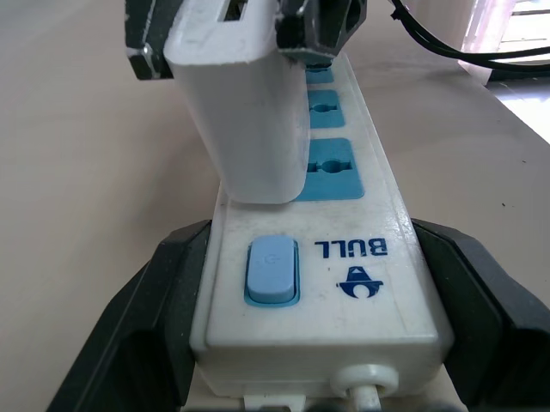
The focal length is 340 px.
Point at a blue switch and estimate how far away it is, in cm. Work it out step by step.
Location: (271, 275)
Edges: (247, 270), (296, 270)
Span in pixels = 296 - 247 = 49 px
Real span ~ 1.2 cm
Depth = focal length * real span / span in pixels = 340 * 1.2 / 49 = 8.3 cm
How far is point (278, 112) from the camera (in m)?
0.073
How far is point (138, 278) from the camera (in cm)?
7.3
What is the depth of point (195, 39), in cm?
6.6
